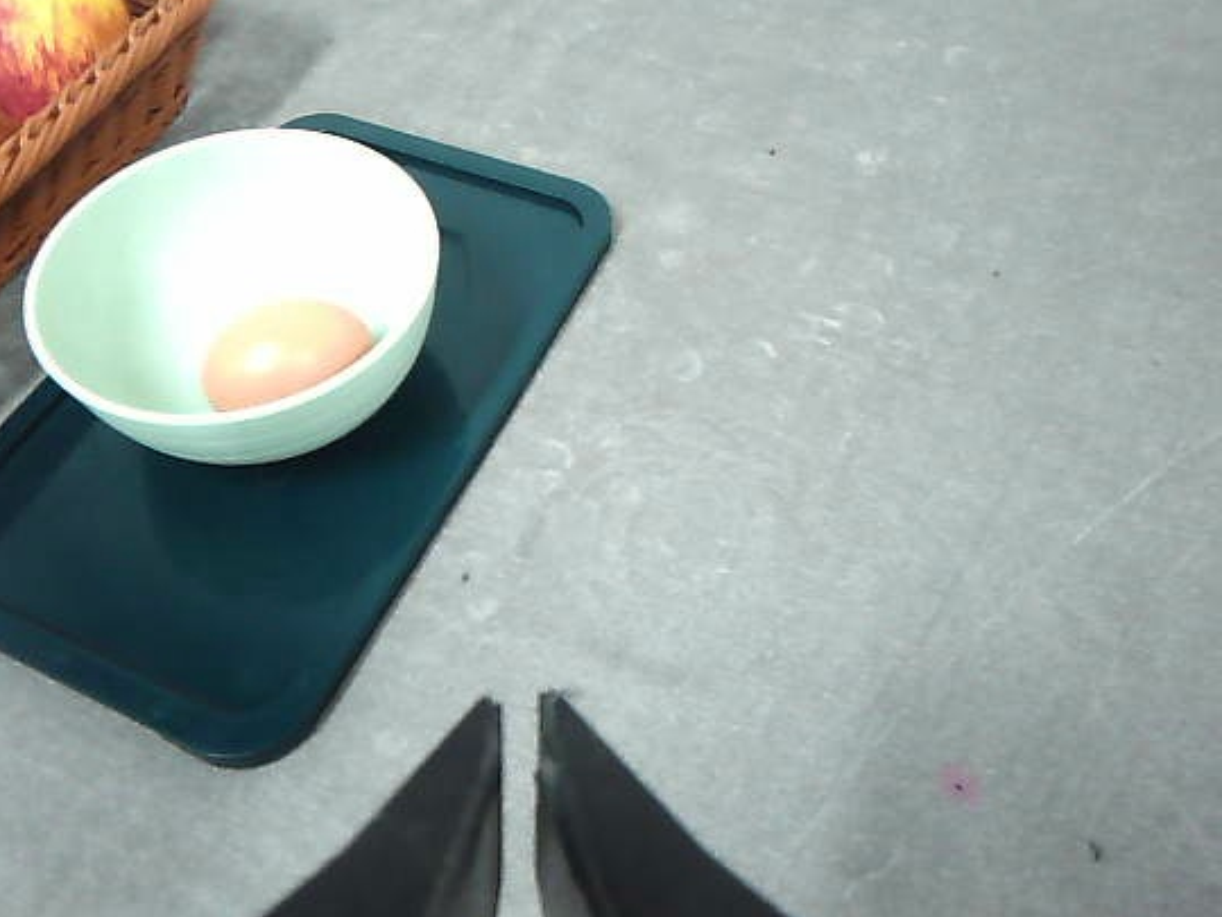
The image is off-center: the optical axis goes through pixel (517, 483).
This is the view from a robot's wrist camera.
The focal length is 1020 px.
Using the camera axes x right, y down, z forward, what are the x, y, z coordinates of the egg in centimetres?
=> (-8.2, -4.5, 34.6)
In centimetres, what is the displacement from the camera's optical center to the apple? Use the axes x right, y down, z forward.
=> (-18.9, -18.8, 40.5)
